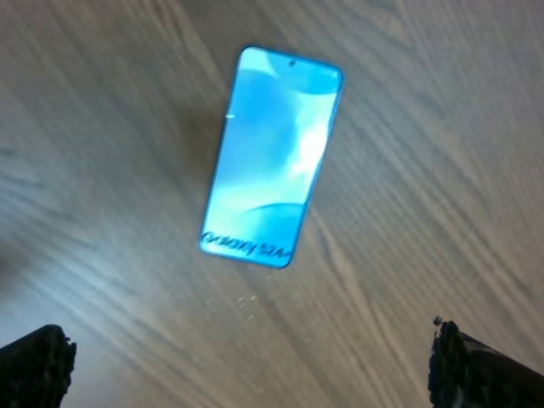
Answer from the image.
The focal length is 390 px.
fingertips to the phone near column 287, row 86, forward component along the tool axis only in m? 0.210 metres
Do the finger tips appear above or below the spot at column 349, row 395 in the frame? Above
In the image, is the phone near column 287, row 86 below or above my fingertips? Above
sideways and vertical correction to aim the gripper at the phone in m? Right 0.022 metres / up 0.033 metres
